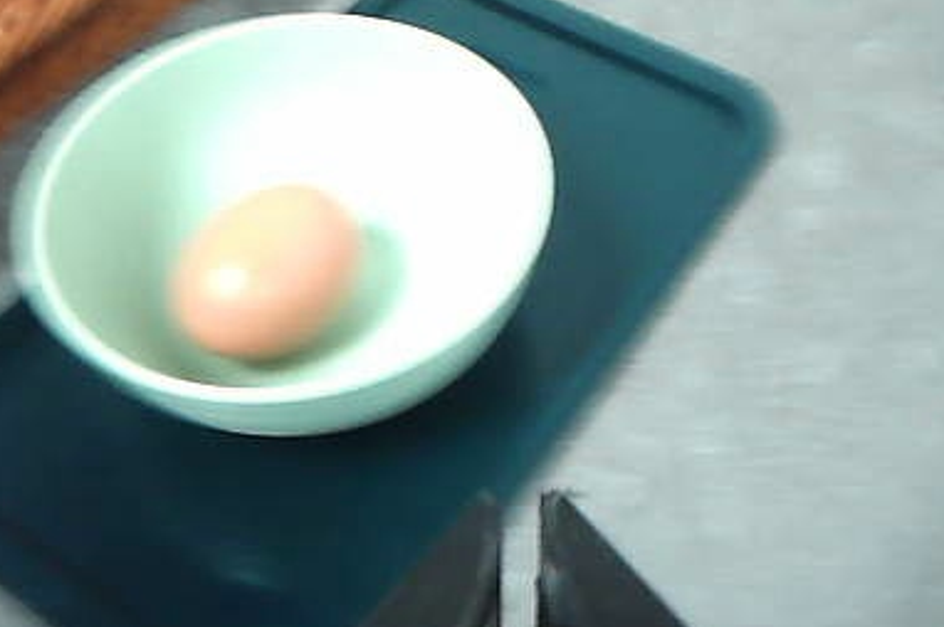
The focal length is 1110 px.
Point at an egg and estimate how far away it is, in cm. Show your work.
Location: (263, 275)
Edge pixels: (204, 344), (332, 200)
Apparent size = sqrt((332 - 204)^2 + (344 - 200)^2) = 193 px
Real size ≈ 5.4 cm
Distance from the camera = focal length * real size / apparent size = 1110 * 5.4 / 193 = 31.1 cm
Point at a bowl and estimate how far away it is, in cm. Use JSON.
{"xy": [374, 109], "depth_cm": 33.6}
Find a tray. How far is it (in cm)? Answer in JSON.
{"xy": [208, 559], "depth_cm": 29.3}
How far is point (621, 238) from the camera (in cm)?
35.8
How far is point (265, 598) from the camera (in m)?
0.286
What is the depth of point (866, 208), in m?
0.370
